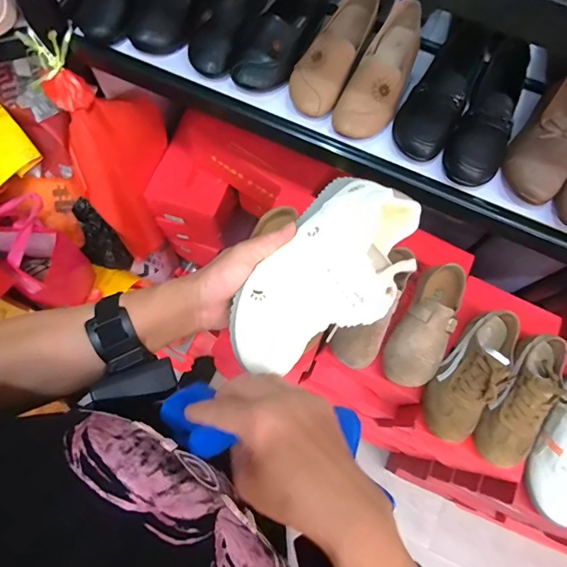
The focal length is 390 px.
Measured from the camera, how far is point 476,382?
1.983ft

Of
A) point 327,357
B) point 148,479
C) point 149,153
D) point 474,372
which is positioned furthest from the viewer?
point 149,153

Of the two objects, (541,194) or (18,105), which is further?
(18,105)

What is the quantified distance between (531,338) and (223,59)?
0.688 m

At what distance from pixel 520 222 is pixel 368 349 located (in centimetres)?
30.3

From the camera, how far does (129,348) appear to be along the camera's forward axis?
1.141 ft

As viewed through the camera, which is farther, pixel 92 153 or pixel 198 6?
pixel 92 153

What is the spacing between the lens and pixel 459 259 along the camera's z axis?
2.458 feet

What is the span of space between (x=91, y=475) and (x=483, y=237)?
1.116 m

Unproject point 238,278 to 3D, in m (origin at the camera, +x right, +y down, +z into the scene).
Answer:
(-0.042, -0.004, 0.356)

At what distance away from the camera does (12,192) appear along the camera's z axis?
2.889 feet

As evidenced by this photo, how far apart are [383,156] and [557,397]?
0.461m

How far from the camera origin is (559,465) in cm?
60.6

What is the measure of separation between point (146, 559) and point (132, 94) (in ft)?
2.897

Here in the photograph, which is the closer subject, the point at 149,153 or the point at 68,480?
the point at 68,480

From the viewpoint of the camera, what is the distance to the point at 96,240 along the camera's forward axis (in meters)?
0.953

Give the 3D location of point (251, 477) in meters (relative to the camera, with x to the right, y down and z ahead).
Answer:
(-0.020, 0.121, 0.241)

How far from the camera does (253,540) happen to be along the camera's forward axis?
23.1cm

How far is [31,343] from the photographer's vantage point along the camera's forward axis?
0.318 meters

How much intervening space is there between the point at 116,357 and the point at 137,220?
68.5cm

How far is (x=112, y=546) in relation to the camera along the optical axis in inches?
7.14

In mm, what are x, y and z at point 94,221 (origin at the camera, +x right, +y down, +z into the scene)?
(-457, -149, 934)

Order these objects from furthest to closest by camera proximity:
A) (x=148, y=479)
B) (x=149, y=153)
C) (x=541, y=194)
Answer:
(x=149, y=153) > (x=541, y=194) > (x=148, y=479)
